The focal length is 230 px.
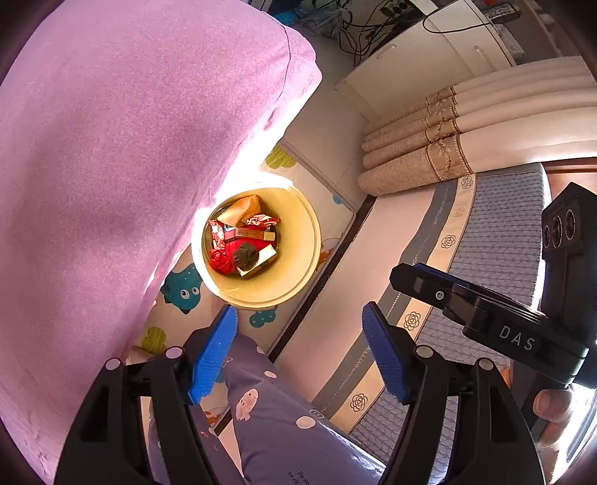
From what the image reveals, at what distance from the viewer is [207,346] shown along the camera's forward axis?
0.266ft

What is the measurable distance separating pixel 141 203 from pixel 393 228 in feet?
2.117

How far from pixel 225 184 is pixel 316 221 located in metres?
0.255

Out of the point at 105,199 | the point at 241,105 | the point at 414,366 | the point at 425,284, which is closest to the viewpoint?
the point at 414,366

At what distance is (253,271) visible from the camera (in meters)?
0.674

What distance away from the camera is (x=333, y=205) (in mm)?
845

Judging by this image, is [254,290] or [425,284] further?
[254,290]

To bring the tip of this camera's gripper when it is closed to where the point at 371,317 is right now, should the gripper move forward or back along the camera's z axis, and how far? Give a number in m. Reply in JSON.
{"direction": "back", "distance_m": 0.024}

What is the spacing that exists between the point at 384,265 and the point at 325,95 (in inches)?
29.66

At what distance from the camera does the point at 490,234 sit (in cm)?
34.5

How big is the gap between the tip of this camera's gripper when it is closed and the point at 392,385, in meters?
0.072

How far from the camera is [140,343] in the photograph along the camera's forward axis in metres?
0.584

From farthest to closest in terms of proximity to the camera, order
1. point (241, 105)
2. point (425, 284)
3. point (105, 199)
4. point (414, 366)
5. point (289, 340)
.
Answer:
point (289, 340) → point (241, 105) → point (105, 199) → point (425, 284) → point (414, 366)

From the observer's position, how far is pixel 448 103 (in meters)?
0.445

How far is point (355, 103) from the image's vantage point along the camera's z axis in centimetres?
84.6

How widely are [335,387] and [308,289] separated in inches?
16.32

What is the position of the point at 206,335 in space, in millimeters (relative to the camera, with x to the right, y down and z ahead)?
(-40, 37, 88)

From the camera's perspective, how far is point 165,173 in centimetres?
18.0

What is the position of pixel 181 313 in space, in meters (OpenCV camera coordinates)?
(-0.380, 0.204, 0.646)

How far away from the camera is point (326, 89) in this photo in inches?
32.50

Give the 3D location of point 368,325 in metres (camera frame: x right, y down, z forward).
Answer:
(0.035, 0.038, 0.109)

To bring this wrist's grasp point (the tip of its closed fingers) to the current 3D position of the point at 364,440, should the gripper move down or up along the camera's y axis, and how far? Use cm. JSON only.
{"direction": "down", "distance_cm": 30.9}

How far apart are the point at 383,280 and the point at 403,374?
20.44 inches

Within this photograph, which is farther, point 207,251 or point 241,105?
point 207,251

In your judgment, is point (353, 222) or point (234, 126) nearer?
point (234, 126)

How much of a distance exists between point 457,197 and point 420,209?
0.126 meters

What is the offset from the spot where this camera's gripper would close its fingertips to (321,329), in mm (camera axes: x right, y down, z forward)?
(64, 199, 512)
